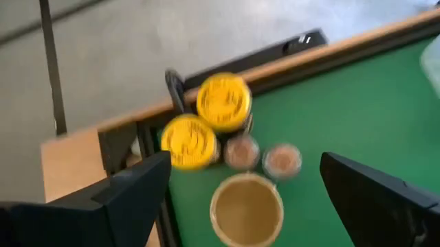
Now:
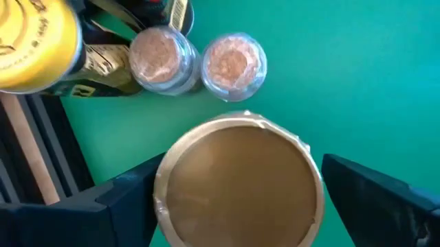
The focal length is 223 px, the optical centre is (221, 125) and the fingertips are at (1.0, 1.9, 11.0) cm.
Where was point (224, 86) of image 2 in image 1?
[278, 171]
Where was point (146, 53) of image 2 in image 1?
[236, 150]
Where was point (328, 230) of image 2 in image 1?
out of view
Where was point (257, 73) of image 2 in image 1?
[296, 165]
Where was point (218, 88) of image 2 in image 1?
[274, 172]
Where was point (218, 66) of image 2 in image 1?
[275, 161]
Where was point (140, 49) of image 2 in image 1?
[233, 148]
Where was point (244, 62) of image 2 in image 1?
[290, 160]
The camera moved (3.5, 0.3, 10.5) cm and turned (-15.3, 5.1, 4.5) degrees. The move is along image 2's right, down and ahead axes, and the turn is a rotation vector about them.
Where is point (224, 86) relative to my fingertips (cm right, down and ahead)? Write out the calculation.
In image 1: (278, 171)
Lens distortion: small
With the camera's turn undone = (278, 171) rotated by (15.3, -5.1, -4.5) degrees = (257, 107)
Disparity in x = 257 − 224 = 33 px
Pixels from centre = 257 − 221 = 36 px
Depth = (focal length × move right − pixels from centre × move ahead) / disparity = (223 × 3.5 − 36 × 10.5) / 33 = (780.5 − 378) / 33 = 402.5 / 33 = 12.2 cm
Right of the camera = (x − centre x) × depth / focal length = (224 − 221) × 12.2 / 223 = 0.2 cm
Down from the camera = (y − centre y) × depth / focal length = (86 − 125) × 12.2 / 223 = -2.1 cm
From the fingertips = (right, down, depth) − fingertips = (0.2, -2.1, 12.2) − (1.0, 1.9, 11.0) = (-0.8, -4.0, 1.2) cm
If I closed now, would that point be between the fingertips? no
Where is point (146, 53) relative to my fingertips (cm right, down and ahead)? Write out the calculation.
In image 1: (236, 150)
Lens distortion: small
With the camera's turn undone = (236, 150) rotated by (15.3, -5.1, -4.5) degrees = (216, 90)
Disparity in x = 216 − 146 = 70 px
Pixels from centre = 216 − 221 = -5 px
Depth = (focal length × move right − pixels from centre × move ahead) / disparity = (223 × 3.5 − (-5) × 10.5) / 70 = (780.5 − (-52.5)) / 70 = 833 / 70 = 11.9 cm
Right of the camera = (x − centre x) × depth / focal length = (146 − 221) × 11.9 / 223 = -4.0 cm
Down from the camera = (y − centre y) × depth / focal length = (53 − 125) × 11.9 / 223 = -3.8 cm
From the fingertips = (right, down, depth) − fingertips = (-4.0, -3.8, 11.9) − (1.0, 1.9, 11.0) = (-5.0, -5.7, 0.9) cm
If I closed now, would that point be between the fingertips? no
